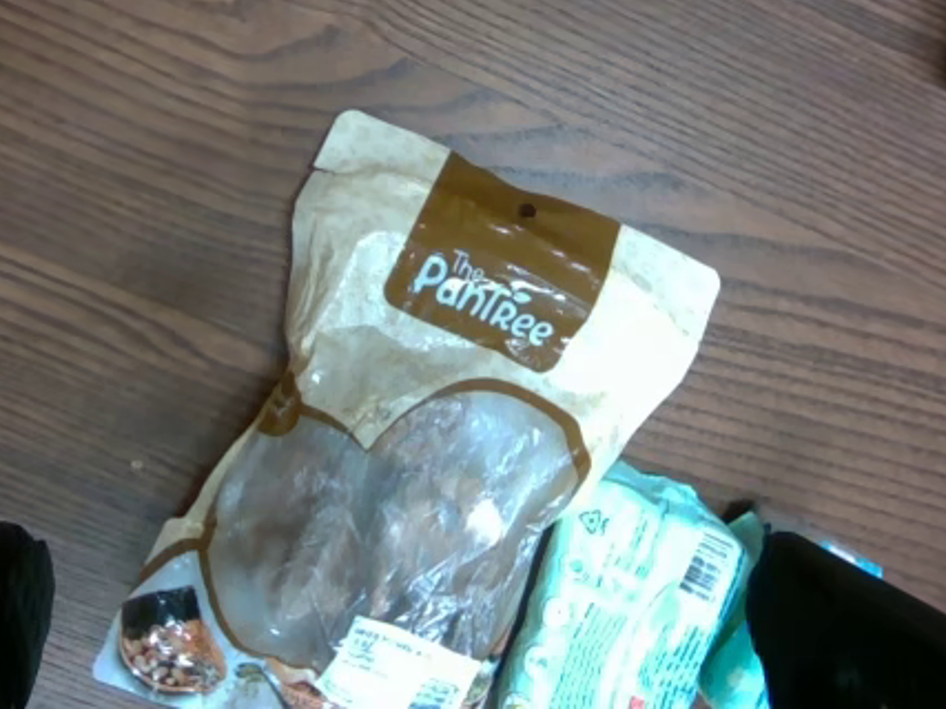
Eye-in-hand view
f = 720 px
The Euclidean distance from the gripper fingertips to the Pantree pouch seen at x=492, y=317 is 0.163 m.
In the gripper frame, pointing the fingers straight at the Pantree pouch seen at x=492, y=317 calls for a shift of 0.036 m to the right and 0.040 m down.
